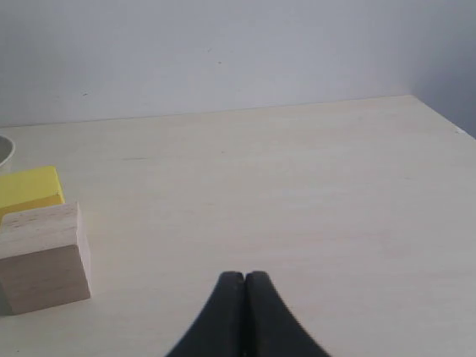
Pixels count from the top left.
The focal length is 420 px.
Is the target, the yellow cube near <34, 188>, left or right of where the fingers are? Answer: left
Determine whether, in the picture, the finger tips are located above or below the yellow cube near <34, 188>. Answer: below
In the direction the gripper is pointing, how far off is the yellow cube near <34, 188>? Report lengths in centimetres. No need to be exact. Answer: 26 cm
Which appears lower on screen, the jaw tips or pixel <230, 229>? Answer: the jaw tips
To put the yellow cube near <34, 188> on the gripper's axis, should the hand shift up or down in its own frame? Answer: down
